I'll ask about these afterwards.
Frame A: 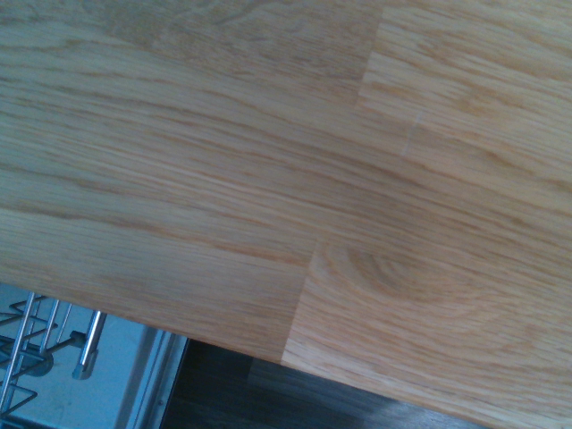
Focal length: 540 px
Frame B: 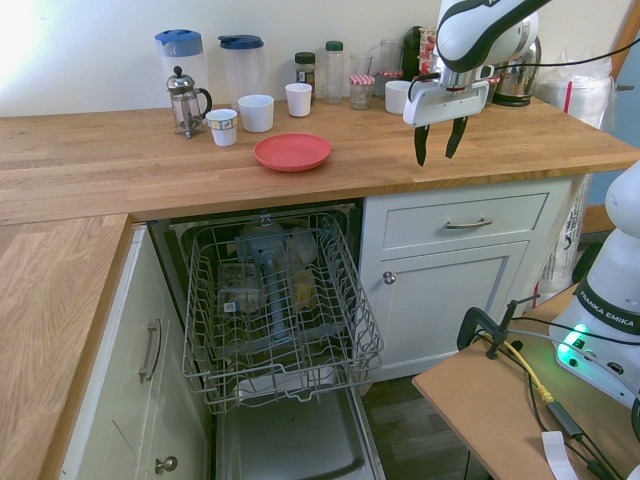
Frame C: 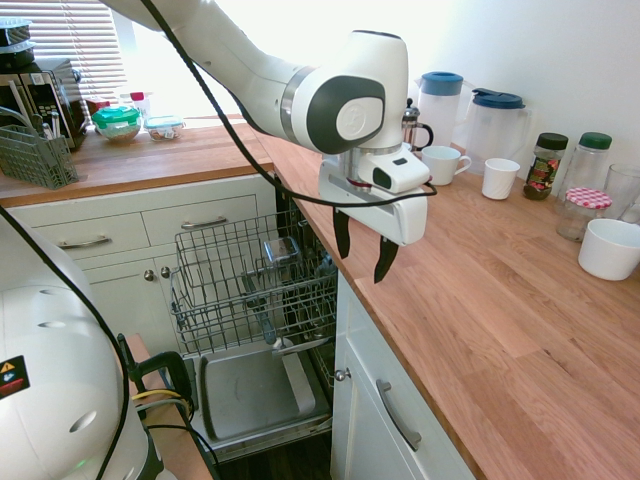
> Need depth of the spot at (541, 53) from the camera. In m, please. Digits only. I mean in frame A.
0.206
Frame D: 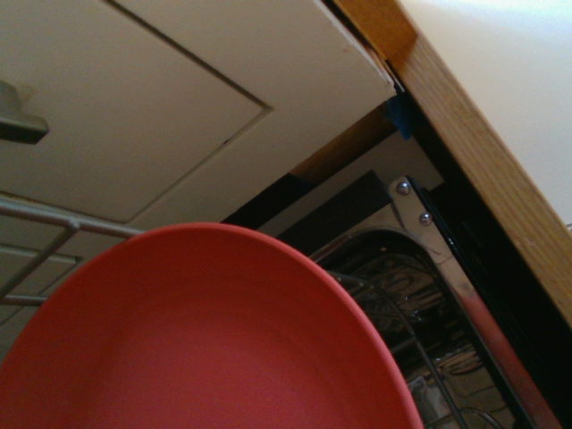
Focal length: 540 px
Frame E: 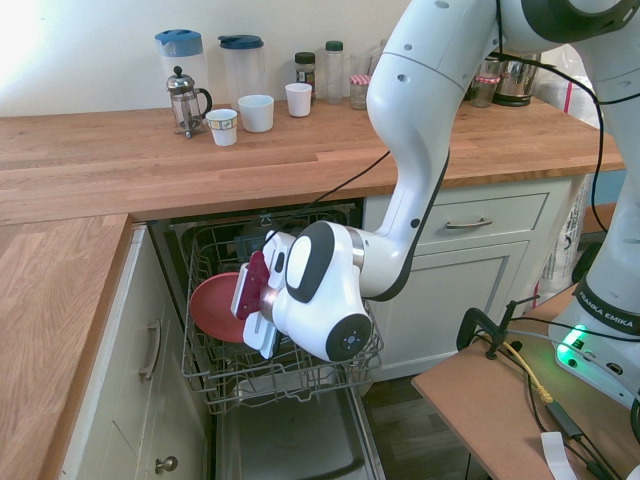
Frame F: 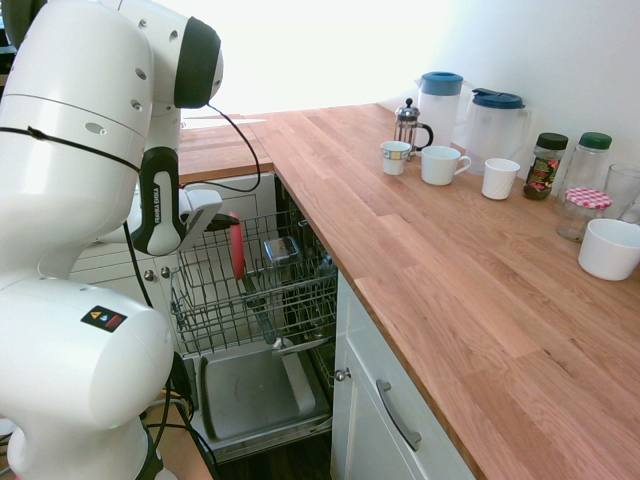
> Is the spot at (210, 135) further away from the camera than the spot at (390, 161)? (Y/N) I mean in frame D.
N
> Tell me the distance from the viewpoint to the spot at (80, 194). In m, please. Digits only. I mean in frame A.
0.204
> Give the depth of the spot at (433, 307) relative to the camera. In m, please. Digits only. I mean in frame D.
0.411
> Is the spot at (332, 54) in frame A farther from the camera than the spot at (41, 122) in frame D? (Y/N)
N
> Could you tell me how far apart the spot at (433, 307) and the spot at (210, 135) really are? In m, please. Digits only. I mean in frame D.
0.217
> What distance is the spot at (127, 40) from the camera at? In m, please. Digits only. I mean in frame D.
0.238
